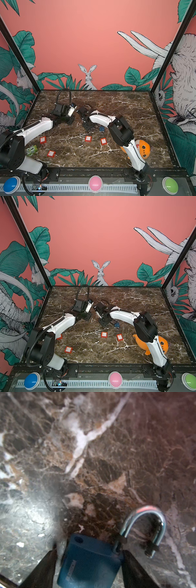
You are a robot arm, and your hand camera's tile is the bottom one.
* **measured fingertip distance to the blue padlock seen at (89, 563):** 0.017 meters.
